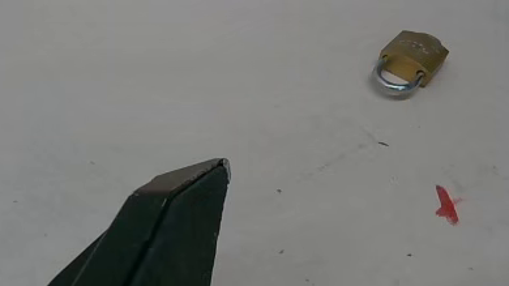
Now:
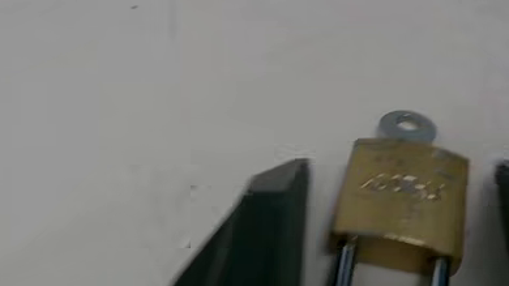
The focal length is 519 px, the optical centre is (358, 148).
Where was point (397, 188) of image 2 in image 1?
[414, 45]
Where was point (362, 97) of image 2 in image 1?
[409, 28]
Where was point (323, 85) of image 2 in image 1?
[393, 18]
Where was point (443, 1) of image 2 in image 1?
[469, 7]
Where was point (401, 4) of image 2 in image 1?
[447, 2]
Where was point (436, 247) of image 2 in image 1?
[417, 71]
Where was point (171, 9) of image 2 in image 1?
out of view
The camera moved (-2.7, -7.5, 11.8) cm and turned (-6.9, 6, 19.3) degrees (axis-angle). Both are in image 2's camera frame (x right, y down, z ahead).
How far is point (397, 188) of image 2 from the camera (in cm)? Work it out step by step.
In image 1: (414, 45)
Lens distortion: small
With the camera's turn undone = (414, 45) rotated by (6.9, -6, -19.3) degrees = (312, -25)
Disparity in y = -25 - 188 = -213 px
Pixels from centre = -25 - 148 = -173 px
Depth = (focal length * move down - pixels from centre * move ahead) / disparity = (519 * (-7.5) - (-173) * 11.8) / (-213) = (-3892.5 - (-2041.4)) / (-213) = -1851.1 / (-213) = 8.7 cm
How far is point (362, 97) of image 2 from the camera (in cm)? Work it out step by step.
In image 1: (409, 28)
Lens distortion: small
With the camera's turn undone = (409, 28) rotated by (6.9, -6, -19.3) degrees = (302, -40)
Disparity in y = -40 - 97 = -137 px
Pixels from centre = -40 - 148 = -188 px
Depth = (focal length * move down - pixels from centre * move ahead) / disparity = (519 * (-7.5) - (-188) * 11.8) / (-137) = (-3892.5 - (-2218.4)) / (-137) = -1674.1 / (-137) = 12.2 cm
